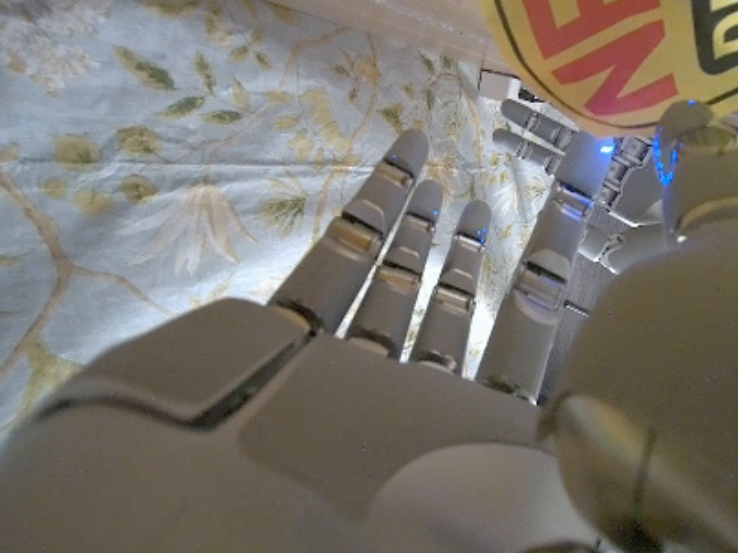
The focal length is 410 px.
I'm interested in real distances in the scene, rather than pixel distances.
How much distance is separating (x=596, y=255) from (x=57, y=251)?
49.8cm

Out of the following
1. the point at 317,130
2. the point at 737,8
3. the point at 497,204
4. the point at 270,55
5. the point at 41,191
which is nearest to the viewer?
the point at 737,8

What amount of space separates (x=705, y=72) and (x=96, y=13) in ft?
1.543

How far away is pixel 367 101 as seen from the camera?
58.3cm

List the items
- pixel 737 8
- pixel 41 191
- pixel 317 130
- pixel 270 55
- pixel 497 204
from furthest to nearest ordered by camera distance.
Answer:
pixel 497 204 → pixel 317 130 → pixel 270 55 → pixel 41 191 → pixel 737 8

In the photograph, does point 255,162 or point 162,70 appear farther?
point 255,162

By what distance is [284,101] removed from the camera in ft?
1.694

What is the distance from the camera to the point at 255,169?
52.4 centimetres

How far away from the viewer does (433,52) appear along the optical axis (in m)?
0.639

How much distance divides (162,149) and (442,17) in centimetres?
32.4

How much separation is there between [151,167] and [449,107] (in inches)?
18.02

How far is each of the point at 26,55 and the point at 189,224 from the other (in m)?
0.174

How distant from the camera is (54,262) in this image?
1.540ft

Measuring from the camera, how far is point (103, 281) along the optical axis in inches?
19.34

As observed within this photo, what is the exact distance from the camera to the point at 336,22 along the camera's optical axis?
516 millimetres

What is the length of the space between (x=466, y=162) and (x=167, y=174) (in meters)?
0.486

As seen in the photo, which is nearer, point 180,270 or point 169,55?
point 169,55

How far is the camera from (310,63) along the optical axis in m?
0.521

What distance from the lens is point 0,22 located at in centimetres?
38.6

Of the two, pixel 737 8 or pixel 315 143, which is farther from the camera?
pixel 315 143

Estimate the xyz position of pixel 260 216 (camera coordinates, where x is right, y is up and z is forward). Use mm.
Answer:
(-125, 68, 545)

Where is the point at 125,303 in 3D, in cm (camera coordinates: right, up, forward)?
(-24.9, -2.6, 50.7)

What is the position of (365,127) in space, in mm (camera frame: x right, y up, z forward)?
(0, 194, 587)
